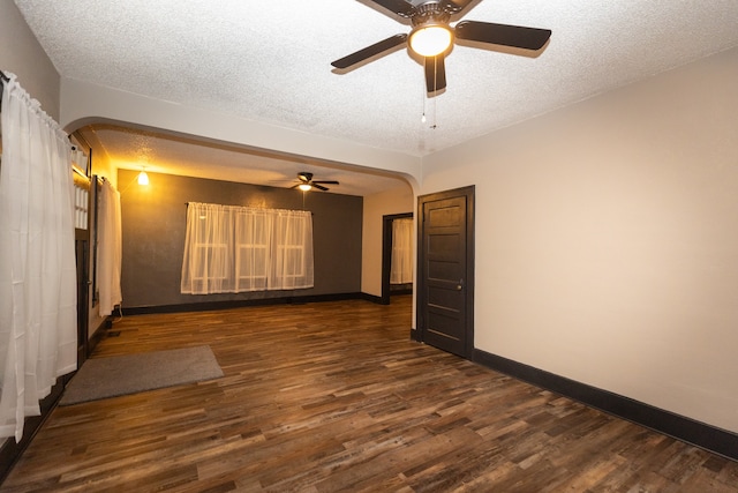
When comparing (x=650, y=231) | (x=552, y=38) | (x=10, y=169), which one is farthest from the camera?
(x=650, y=231)

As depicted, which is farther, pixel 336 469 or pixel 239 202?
pixel 239 202

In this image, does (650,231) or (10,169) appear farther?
(650,231)

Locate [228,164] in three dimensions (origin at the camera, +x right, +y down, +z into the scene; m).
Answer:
(-2.42, -1.41, 5.54)

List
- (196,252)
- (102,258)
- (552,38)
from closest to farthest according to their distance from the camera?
(552,38) < (102,258) < (196,252)

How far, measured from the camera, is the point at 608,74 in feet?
8.28

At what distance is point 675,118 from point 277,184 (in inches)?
255

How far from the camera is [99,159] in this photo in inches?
181

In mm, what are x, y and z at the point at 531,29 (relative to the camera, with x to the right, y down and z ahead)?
(804, -1075, 1592)

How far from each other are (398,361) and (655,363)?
7.87 ft

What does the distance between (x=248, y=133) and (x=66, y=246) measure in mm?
1904

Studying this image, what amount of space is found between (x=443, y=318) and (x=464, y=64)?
3069 millimetres

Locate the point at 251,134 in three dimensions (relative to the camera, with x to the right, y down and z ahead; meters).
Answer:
(-1.28, -1.22, 3.50)

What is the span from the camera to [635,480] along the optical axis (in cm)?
194

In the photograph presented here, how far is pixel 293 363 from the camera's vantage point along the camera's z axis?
12.5 ft

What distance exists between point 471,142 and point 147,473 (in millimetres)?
4287

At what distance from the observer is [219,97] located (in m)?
2.99

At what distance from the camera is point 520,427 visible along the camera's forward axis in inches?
98.3

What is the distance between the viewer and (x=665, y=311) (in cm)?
245

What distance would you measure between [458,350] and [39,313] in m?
3.93

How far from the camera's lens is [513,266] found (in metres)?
3.55

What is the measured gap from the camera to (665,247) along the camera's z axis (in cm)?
245

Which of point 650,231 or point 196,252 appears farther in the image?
point 196,252
